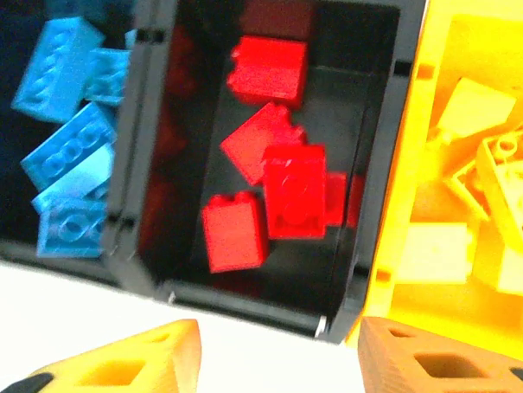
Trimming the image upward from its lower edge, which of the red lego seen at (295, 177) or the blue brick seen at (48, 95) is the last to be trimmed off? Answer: the blue brick
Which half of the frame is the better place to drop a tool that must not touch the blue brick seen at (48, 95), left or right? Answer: right
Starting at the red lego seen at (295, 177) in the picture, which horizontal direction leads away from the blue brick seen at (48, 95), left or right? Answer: right
